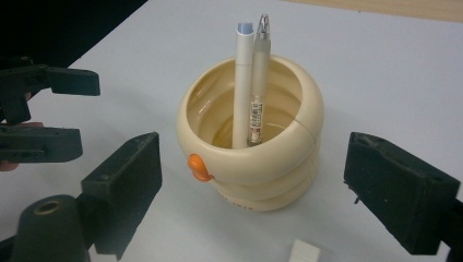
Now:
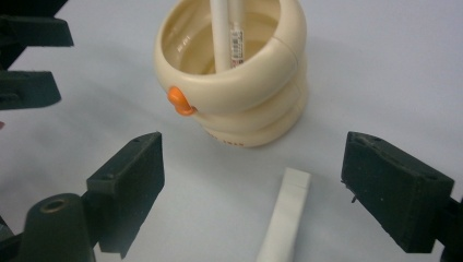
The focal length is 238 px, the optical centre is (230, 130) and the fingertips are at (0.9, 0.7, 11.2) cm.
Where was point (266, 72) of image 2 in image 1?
[286, 152]
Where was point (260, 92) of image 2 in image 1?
[278, 169]
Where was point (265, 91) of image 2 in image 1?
[283, 168]
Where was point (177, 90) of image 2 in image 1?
[198, 158]
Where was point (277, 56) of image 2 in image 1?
[297, 137]
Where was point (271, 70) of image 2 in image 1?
[290, 150]
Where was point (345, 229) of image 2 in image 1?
out of view
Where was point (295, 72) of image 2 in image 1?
[312, 150]
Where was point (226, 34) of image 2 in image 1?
[247, 105]
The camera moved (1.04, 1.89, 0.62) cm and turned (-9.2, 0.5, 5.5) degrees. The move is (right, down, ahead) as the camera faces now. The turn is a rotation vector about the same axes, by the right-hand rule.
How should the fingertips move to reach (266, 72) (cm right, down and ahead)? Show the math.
In image 1: (286, 152)
Lens distortion: small
With the camera's turn undone = (286, 152) rotated by (9.2, -0.5, -5.5) degrees = (284, 108)
Shift in y = 108 - 72 = 36 px
Pixels from centre = 108 - 130 = -22 px
Depth = (focal length · move down - pixels from centre · move ahead) / shift = (238 · 1.89 - (-22) · 0.62) / 36 = (449.82 - (-13.64)) / 36 = 463.46 / 36 = 12.9 cm
Right of the camera = (x - centre x) · depth / focal length = (266 - 230) · 12.9 / 238 = 2.0 cm
Down from the camera = (y - centre y) · depth / focal length = (72 - 130) · 12.9 / 238 = -3.1 cm
Offset = (right, down, depth) - fingertips = (2.0, -3.1, 12.9) - (0.9, 0.7, 11.2) = (1.1, -3.8, 1.7) cm
Would the fingertips close on that exact spot? no
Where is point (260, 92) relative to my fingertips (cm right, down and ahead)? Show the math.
In image 1: (278, 169)
Lens distortion: small
With the camera's turn undone = (278, 169) rotated by (9.2, -0.5, -5.5) degrees = (277, 126)
Shift in y = 126 - 92 = 34 px
Pixels from centre = 126 - 130 = -4 px
Depth = (focal length · move down - pixels from centre · move ahead) / shift = (238 · 1.89 - (-4) · 0.62) / 34 = (449.82 - (-2.48)) / 34 = 452.3 / 34 = 13.3 cm
Right of the camera = (x - centre x) · depth / focal length = (260 - 230) · 13.3 / 238 = 1.7 cm
Down from the camera = (y - centre y) · depth / focal length = (92 - 130) · 13.3 / 238 = -2.1 cm
Offset = (right, down, depth) - fingertips = (1.7, -2.1, 13.3) - (0.9, 0.7, 11.2) = (0.8, -2.8, 2.1) cm
Would the fingertips close on that exact spot? no
